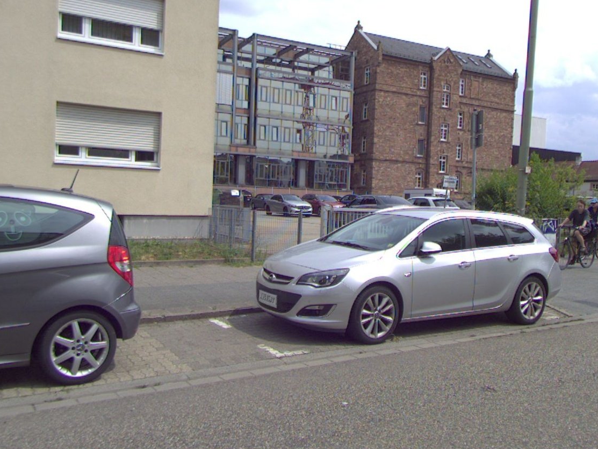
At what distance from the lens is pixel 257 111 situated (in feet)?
176

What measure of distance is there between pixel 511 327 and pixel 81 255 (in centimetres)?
536

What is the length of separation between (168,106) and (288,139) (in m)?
42.9

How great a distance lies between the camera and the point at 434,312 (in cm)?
653

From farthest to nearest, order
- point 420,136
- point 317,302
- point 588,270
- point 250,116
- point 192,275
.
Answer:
point 420,136 → point 250,116 → point 588,270 → point 192,275 → point 317,302

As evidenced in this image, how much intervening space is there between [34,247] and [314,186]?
176 feet

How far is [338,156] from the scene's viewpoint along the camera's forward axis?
192ft

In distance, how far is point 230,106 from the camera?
52596mm

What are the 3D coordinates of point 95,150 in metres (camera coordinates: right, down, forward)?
(-5.10, -1.77, 13.03)

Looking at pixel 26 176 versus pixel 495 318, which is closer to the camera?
pixel 495 318

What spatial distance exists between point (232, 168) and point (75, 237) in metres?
49.8

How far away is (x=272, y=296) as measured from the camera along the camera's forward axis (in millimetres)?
6000

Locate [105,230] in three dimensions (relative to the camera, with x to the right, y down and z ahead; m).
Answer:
(-1.70, 0.05, 4.56)

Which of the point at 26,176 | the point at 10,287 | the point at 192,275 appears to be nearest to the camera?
the point at 10,287

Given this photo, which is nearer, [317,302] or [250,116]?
[317,302]

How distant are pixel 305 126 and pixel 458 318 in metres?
50.5

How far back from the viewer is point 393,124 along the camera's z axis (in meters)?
62.2

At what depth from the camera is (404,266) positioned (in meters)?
6.16

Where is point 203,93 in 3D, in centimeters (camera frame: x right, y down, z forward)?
(-249, -331, 1374)

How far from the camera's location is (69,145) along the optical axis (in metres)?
12.7

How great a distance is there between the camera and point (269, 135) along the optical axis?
5467 centimetres

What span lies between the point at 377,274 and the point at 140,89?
9.18 m

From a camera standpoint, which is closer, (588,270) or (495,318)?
(495,318)
